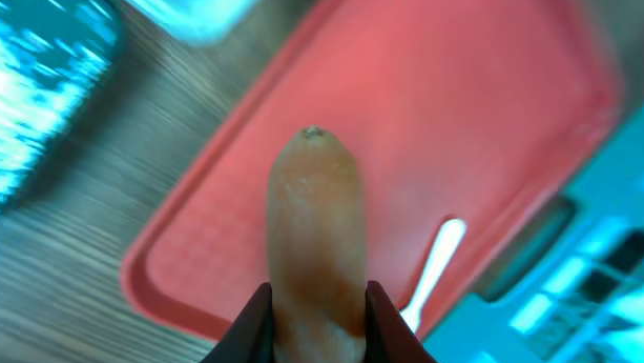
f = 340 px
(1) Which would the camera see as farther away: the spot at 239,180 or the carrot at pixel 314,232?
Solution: spot at 239,180
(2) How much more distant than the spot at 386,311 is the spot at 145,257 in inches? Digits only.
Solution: 7.3
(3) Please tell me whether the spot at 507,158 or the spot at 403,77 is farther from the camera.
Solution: spot at 507,158
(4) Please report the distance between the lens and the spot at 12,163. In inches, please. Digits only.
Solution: 8.3
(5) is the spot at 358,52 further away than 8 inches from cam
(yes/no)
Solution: yes
